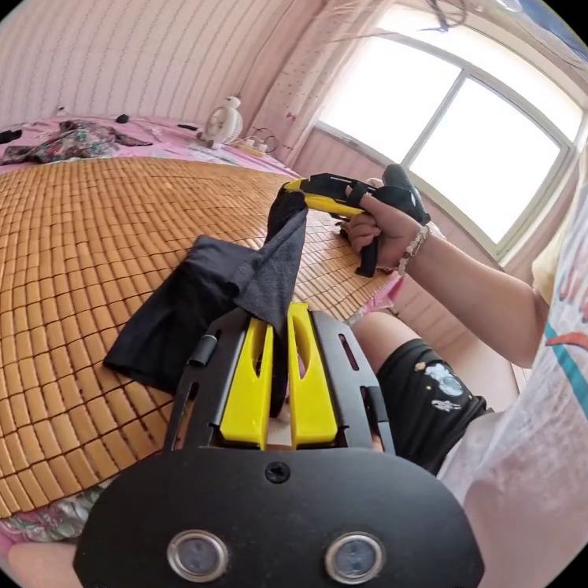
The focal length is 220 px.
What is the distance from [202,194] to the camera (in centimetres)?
62.2

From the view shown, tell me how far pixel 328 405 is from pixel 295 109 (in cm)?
240.3

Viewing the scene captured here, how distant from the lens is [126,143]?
655mm

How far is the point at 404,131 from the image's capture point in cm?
150.1

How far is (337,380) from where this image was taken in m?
0.077

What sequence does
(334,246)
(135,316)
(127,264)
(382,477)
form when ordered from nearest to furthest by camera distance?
(382,477) → (135,316) → (127,264) → (334,246)

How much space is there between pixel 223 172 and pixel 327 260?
608 mm

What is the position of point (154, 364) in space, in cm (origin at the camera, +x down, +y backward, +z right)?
(8.8, -23.7, -17.6)

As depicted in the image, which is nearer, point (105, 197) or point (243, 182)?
point (105, 197)

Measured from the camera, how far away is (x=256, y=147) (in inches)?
53.70

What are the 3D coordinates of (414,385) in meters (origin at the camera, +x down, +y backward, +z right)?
(0.149, -0.315, 0.200)

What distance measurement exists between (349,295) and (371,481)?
1.854ft

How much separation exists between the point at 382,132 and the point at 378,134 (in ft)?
0.132

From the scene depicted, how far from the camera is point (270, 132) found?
189.0 cm

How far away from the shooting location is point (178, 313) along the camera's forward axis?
29.7 cm

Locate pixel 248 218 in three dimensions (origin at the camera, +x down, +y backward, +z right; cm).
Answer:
(-22.8, -63.5, -13.7)

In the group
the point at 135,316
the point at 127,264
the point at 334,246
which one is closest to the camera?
the point at 135,316

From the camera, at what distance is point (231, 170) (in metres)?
0.905

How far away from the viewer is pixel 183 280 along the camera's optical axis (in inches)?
12.91

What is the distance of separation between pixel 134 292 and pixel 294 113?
7.328 feet

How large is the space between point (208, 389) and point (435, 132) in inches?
89.82

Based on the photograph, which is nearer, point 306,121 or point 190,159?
point 190,159

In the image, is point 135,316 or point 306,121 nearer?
point 135,316
